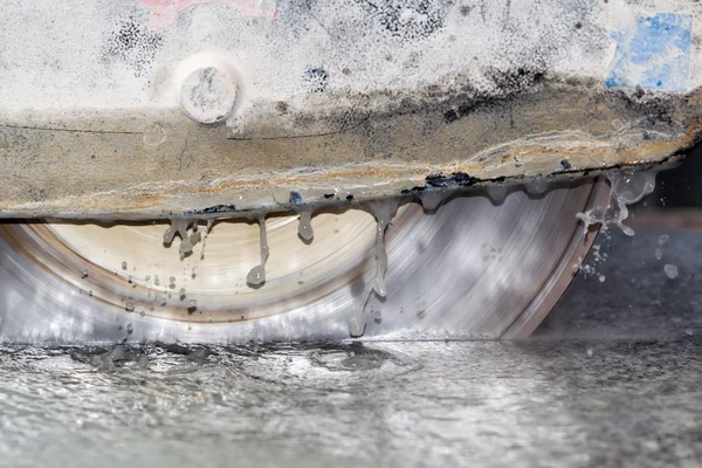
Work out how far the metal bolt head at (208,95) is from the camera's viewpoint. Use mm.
It's 642 millimetres away.
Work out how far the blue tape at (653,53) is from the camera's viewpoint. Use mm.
It's 637 millimetres away.
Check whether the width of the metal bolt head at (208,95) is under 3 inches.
Yes
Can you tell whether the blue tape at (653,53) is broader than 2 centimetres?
Yes
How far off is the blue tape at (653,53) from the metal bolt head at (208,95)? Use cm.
Best guess: 22.8 centimetres.
